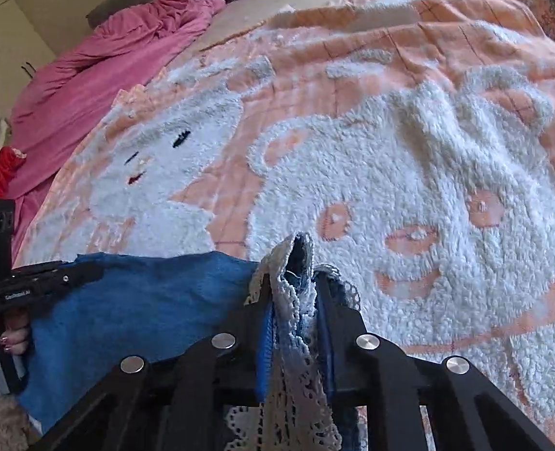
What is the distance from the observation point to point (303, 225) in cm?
18.5

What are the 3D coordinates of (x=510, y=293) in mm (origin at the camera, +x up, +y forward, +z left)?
(-35, 107, -111)

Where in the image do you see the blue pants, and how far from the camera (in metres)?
(142,304), 0.195 metres

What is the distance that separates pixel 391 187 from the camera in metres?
0.17

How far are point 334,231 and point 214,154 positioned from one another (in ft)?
0.58

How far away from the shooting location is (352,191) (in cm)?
18.1

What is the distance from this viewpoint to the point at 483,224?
131 mm

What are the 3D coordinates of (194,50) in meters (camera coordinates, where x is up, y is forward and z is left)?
(0.532, 0.775, 0.264)

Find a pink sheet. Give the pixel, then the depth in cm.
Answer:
(113, 52), 73.1 cm

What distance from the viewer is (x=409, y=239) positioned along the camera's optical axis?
14.9 centimetres

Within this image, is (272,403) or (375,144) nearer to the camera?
(272,403)

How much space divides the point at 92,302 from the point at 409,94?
313 mm

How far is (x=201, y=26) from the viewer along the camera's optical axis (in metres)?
0.97

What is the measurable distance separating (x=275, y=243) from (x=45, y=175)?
2.673 feet

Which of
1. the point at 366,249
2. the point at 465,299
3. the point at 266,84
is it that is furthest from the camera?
the point at 266,84

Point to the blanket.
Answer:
(442,162)

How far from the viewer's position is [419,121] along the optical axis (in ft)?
0.57

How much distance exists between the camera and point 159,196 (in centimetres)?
30.3

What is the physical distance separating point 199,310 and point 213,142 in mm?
202

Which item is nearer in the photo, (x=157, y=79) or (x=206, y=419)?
(x=206, y=419)
